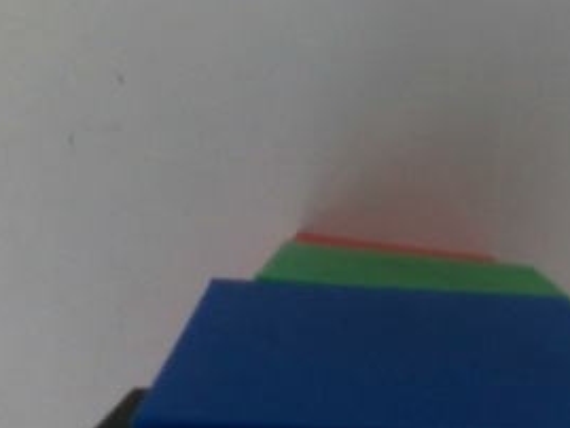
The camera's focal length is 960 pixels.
How far into the scene is the spot at pixel (73, 181), counting from the camera? [millimetres] Roughly is fine. Number only.
=> 238
From where this photo was taken, how far away is the spot at pixel (441, 386)? [millimetres] Roughly is fine. Number only.
=> 114
Would you say the spot at pixel (318, 331) or the spot at pixel (136, 85) is farther from the camera?
=> spot at pixel (136, 85)
